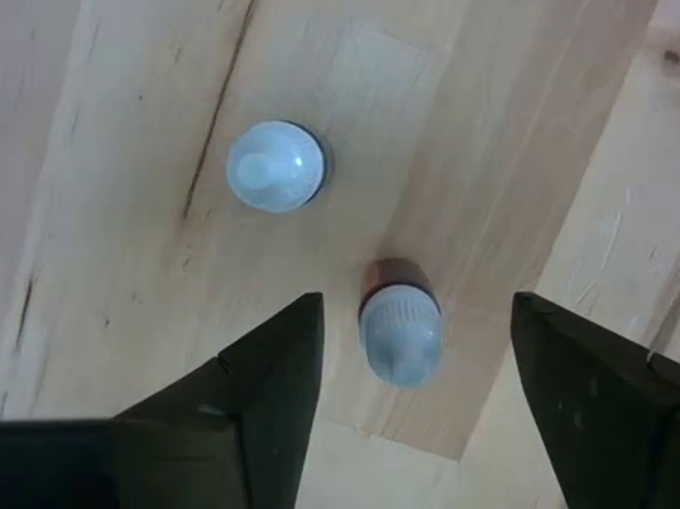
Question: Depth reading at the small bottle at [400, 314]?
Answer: It's about 3.8 inches away.

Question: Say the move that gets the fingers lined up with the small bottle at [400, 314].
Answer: 0.3 inches left and 0.3 inches up in the gripper's frame.

